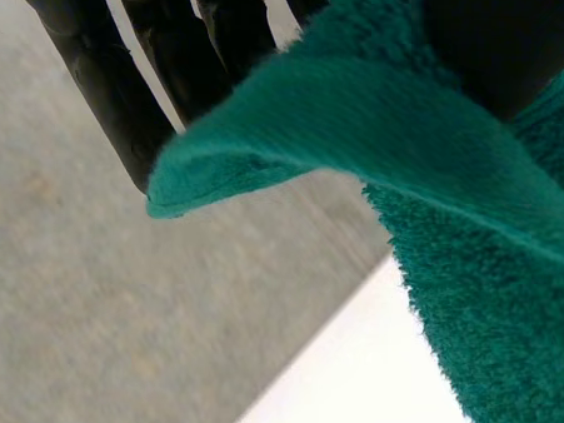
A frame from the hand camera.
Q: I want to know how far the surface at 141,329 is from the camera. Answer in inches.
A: Estimated at 25.4 in.
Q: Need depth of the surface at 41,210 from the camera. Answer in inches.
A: The camera is 23.7 in from the surface at 41,210.
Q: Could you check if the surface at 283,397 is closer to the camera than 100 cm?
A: Yep.
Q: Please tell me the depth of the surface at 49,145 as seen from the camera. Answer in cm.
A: It's about 60.1 cm away.
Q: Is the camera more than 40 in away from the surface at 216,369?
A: Nope.
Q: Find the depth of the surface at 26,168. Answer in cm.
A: About 59.4 cm.
